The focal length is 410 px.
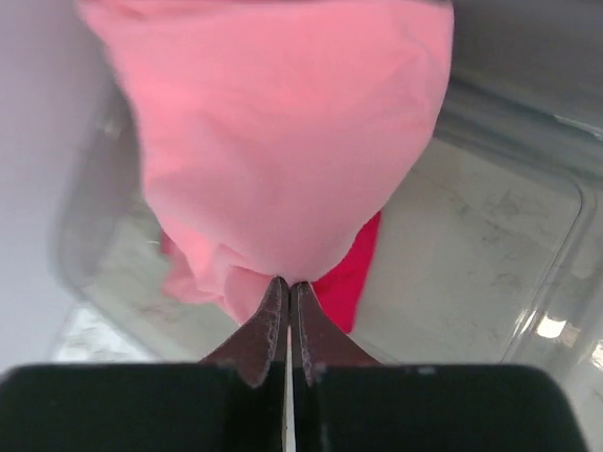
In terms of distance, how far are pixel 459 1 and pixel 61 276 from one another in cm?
41.8

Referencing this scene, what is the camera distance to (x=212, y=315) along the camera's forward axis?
38.0cm

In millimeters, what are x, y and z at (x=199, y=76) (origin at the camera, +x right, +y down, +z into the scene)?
(-51, -74, 203)

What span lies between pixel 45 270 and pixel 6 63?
19.6 centimetres

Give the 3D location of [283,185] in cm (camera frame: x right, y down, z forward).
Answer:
(-0.8, -1.9, 19.1)

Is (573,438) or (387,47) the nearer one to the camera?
(573,438)

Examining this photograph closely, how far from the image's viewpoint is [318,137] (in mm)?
193

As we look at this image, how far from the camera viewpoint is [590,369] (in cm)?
26.8

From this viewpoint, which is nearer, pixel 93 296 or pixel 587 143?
pixel 587 143

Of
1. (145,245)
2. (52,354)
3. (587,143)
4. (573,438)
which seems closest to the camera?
(573,438)

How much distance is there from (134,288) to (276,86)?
11.98 inches

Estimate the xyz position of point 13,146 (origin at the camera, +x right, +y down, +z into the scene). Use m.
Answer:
(-0.220, -0.061, 0.307)

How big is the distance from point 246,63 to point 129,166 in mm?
244

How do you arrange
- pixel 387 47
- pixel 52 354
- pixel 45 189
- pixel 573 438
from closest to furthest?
pixel 573 438 < pixel 387 47 < pixel 45 189 < pixel 52 354

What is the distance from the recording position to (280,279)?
0.145 metres

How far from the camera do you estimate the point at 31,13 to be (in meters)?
0.274

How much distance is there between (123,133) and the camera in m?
0.362

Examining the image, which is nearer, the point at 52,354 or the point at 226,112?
the point at 226,112

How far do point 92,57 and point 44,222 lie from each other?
15.1cm

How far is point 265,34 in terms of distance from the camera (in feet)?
0.657

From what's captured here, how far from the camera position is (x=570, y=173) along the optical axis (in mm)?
284

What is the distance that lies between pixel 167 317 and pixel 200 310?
39 millimetres

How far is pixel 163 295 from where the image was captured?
15.89 inches
